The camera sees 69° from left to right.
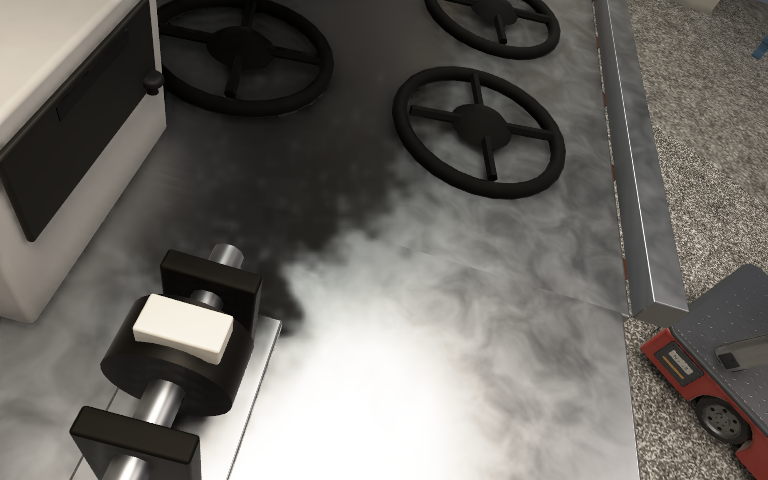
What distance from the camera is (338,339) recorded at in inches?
23.45

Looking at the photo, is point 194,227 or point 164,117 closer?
point 194,227

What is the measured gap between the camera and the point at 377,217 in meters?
0.711

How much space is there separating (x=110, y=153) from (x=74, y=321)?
0.173 metres

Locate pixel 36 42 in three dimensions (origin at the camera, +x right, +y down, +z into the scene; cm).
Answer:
(-27.5, -15.6, 44.0)

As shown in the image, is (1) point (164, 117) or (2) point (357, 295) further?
(1) point (164, 117)

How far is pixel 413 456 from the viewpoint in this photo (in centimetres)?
54.1

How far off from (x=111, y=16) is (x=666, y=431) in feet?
5.680

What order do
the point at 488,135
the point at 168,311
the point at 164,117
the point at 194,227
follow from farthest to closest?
1. the point at 488,135
2. the point at 164,117
3. the point at 194,227
4. the point at 168,311

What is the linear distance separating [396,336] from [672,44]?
3233 millimetres

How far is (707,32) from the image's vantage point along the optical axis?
335.1cm

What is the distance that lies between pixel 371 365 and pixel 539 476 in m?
0.202

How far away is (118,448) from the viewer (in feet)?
1.184

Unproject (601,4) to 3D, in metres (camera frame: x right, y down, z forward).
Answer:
(0.463, -0.501, 1.182)

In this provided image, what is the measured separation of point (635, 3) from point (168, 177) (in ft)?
11.427

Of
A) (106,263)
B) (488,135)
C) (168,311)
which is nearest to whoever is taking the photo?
(168,311)

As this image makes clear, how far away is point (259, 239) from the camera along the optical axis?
0.647m

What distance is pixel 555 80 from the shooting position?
1.009 m

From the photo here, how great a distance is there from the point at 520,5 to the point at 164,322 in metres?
1.033

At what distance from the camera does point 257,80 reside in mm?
810

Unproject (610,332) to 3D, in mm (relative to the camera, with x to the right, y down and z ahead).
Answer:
(283, 115, 693)

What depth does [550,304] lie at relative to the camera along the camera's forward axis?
2.283 ft

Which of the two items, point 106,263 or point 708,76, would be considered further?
point 708,76
